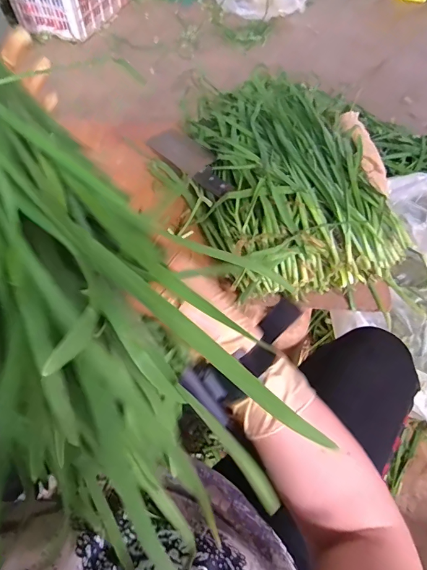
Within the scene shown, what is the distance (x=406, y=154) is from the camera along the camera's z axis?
3.805ft

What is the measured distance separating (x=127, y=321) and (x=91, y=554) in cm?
14.3

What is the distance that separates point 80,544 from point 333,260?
0.43m

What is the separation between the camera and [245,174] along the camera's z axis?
61.6 cm

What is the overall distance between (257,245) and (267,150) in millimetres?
178

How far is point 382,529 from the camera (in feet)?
0.98

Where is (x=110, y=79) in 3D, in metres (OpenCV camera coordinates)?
(-0.428, -0.850, 1.651)

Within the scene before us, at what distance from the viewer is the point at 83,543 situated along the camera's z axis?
238 mm

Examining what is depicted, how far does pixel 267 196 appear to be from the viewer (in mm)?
579

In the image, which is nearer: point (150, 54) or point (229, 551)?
point (229, 551)

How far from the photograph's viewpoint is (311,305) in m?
0.59

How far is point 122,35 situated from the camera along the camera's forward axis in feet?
5.81

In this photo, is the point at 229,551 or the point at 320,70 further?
the point at 320,70

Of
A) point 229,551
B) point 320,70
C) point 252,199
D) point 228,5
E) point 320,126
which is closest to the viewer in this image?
point 229,551

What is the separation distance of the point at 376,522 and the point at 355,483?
0.03m

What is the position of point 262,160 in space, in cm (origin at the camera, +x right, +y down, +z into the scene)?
(7.4, -18.8, 60.3)

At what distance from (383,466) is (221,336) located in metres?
0.33

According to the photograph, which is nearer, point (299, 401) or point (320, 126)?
point (299, 401)

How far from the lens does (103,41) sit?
175.6cm

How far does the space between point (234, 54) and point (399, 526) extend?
1.79 meters

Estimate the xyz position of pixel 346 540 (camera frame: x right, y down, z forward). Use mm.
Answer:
(99, 191, 298)

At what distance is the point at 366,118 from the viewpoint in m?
1.32

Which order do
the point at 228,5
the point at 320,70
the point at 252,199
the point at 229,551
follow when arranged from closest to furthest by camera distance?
the point at 229,551 → the point at 252,199 → the point at 320,70 → the point at 228,5
